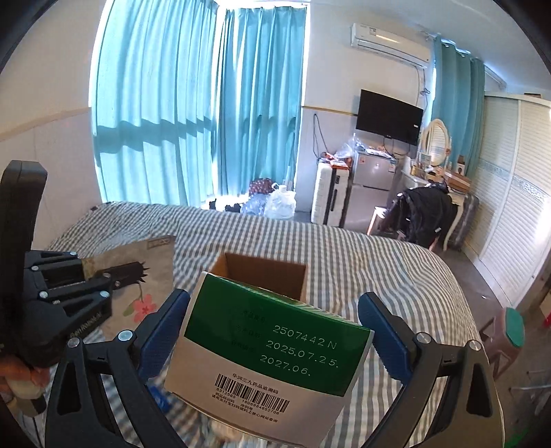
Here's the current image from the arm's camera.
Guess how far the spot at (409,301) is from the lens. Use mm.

381 millimetres.

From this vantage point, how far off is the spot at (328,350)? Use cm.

7.8 centimetres.

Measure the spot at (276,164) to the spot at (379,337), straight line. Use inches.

90.9 inches.

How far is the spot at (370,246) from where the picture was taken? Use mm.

628 millimetres.

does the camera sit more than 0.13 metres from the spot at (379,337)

No.

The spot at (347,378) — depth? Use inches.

2.8 inches.

